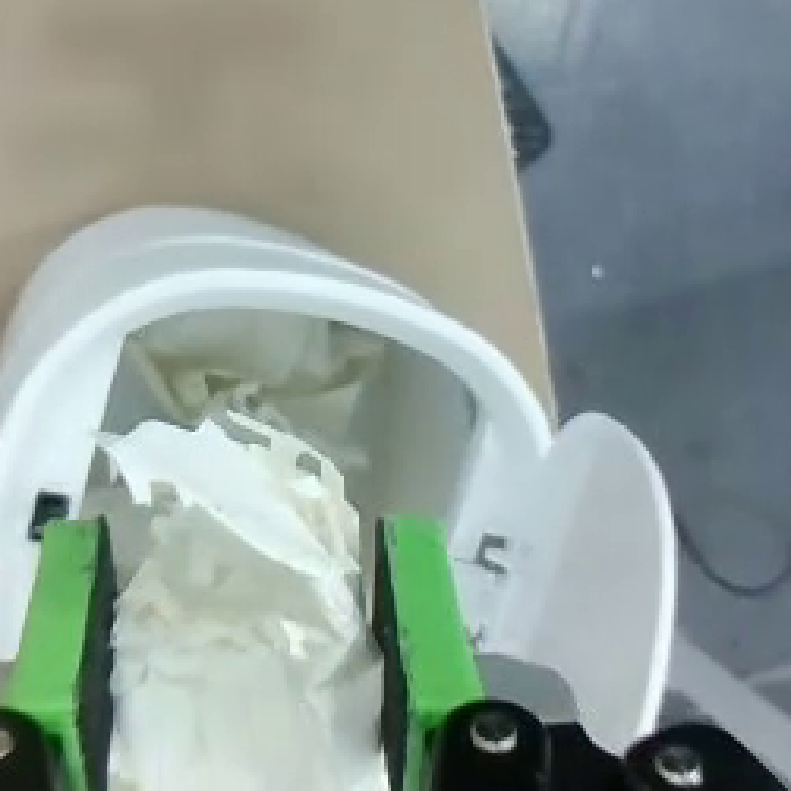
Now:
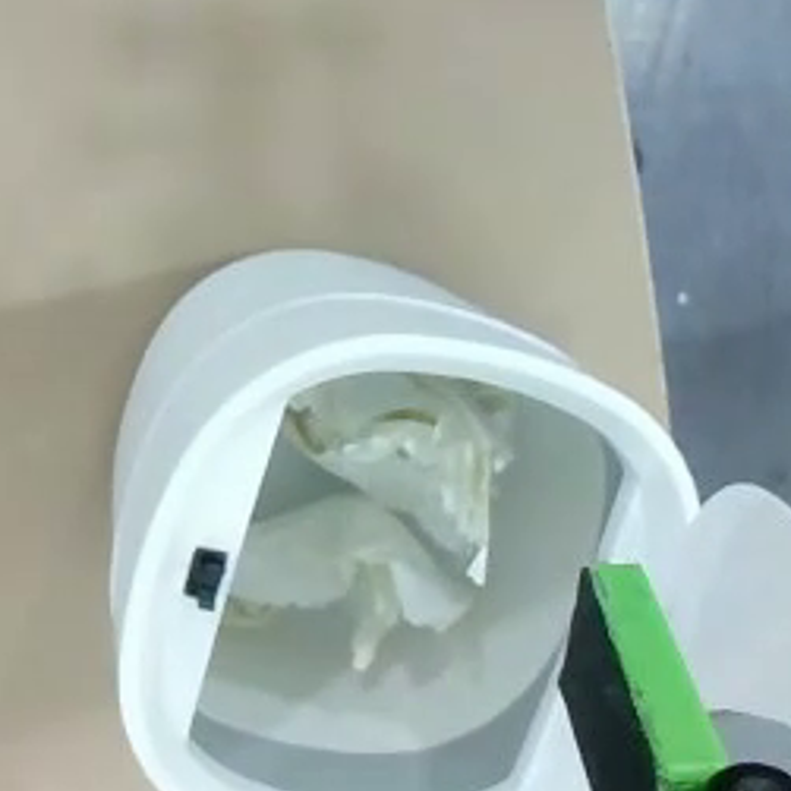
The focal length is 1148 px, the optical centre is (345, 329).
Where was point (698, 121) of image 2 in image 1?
[609, 95]
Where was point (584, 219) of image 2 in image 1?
[454, 169]
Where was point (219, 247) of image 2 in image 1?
[84, 203]
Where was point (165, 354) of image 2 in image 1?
[26, 308]
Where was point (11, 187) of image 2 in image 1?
out of view
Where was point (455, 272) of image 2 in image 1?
[323, 225]
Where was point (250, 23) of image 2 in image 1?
out of view
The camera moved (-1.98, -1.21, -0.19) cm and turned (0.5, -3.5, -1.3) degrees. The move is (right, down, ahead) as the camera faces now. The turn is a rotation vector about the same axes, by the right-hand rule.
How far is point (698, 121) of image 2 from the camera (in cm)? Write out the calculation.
In image 1: (609, 95)
Lens distortion: too large to triangulate
Depth by eye: about 134.9 cm
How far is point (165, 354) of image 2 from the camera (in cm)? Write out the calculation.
In image 1: (26, 308)
Lens distortion: too large to triangulate
Depth by eye: about 32.7 cm
